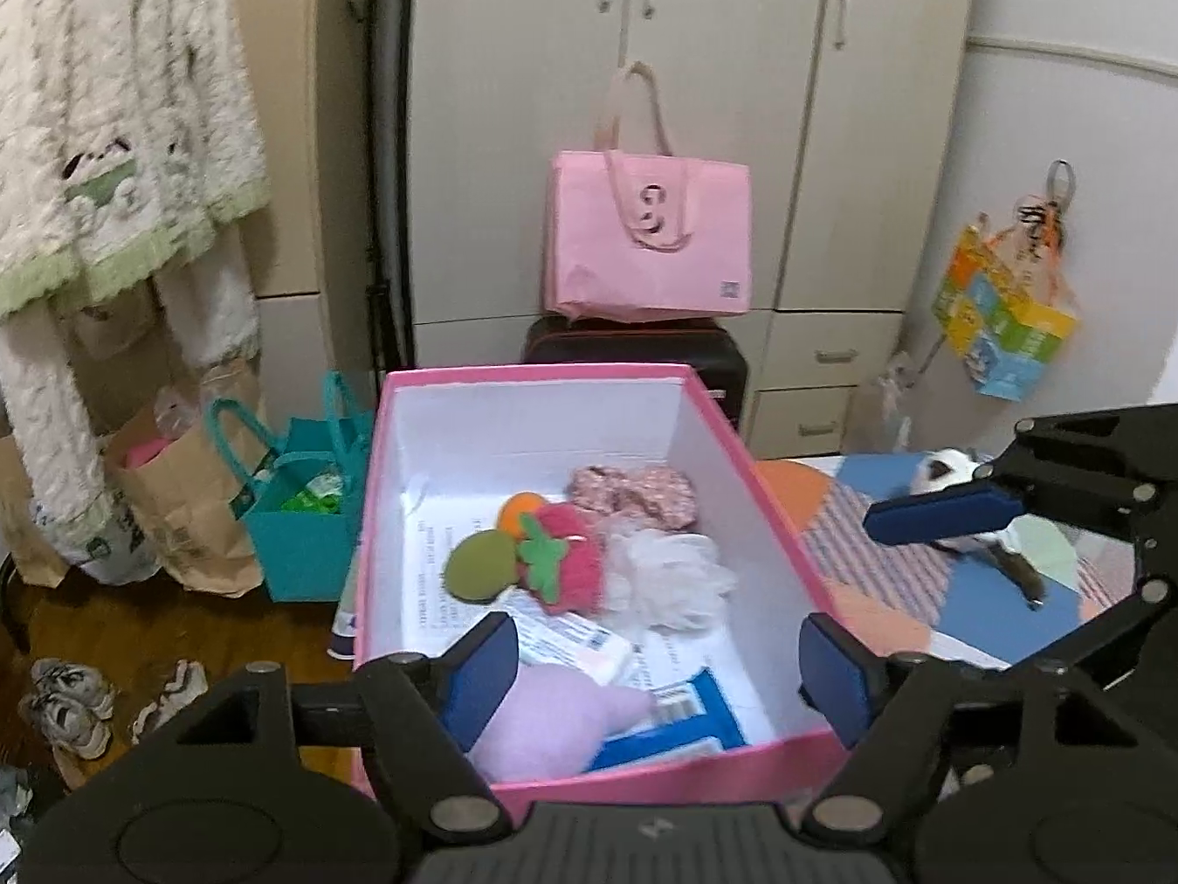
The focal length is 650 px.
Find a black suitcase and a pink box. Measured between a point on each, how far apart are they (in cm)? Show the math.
Black suitcase: pixel (699, 345), depth: about 103.4 cm
Pink box: pixel (462, 440), depth: about 42.8 cm
Offset in the image plane: about 27.5 cm
Depth offset = 103.4 - 42.8 = 60.6 cm
Total distance = sqrt(offset in the image plane^2 + depth offset^2) = sqrt(27.5^2 + 60.6^2) = 66.5 cm
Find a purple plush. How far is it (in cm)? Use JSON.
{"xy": [549, 728], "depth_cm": 26.0}
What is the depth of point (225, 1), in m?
0.606
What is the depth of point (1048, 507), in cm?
17.5
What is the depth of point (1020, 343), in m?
0.915
